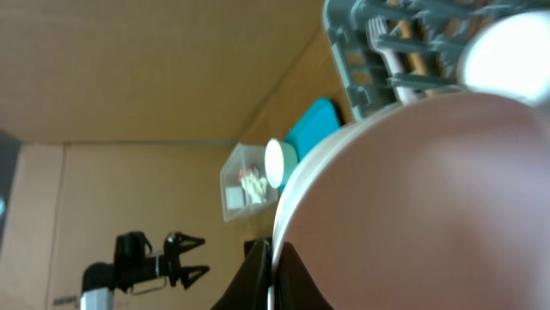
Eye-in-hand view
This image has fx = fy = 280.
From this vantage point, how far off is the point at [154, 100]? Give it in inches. About 32.5 inches
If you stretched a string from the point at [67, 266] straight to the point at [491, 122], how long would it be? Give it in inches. About 47.5 inches
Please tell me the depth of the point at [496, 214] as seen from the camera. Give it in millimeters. About 120 millimeters
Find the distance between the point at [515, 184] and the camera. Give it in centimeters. About 11.4 centimeters
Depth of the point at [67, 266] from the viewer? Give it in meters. About 0.938 meters
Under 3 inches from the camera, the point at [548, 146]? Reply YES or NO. NO
